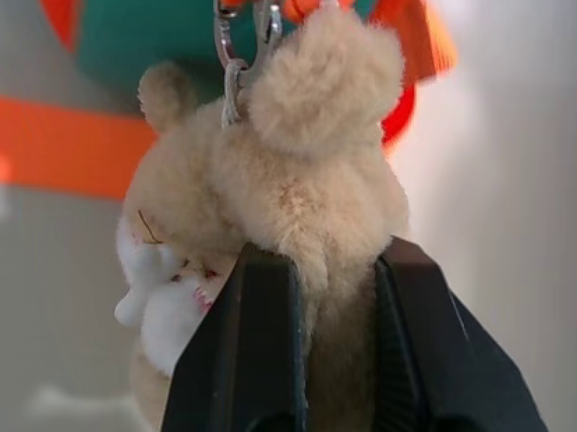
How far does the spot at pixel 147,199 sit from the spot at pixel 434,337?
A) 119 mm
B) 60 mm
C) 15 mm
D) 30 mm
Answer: B)
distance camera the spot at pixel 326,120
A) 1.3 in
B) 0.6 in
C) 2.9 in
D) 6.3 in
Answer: C)
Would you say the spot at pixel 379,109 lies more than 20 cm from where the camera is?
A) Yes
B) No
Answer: B)
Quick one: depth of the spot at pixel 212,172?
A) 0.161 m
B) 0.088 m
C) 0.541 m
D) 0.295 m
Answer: B)
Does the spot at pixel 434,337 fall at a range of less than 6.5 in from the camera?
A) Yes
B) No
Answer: A)
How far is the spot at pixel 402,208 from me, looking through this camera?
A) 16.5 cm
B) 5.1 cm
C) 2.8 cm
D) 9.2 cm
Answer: D)
